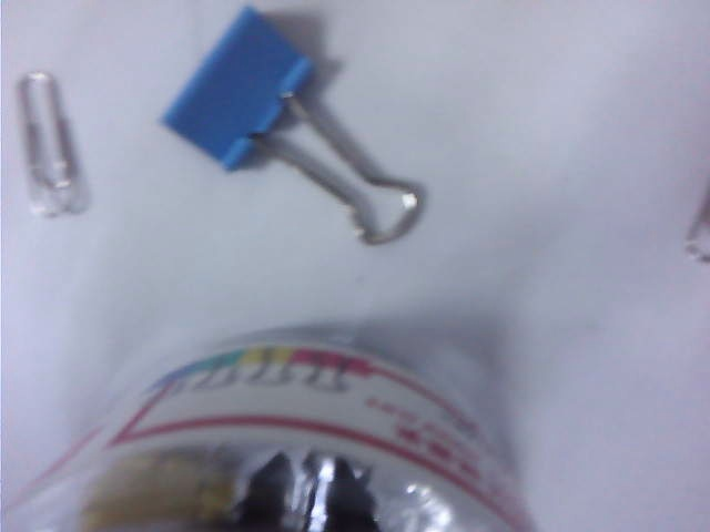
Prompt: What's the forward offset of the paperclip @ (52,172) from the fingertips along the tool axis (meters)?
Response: 0.033

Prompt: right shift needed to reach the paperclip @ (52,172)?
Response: nope

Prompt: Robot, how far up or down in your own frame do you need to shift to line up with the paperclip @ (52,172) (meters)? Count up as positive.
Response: 0.044

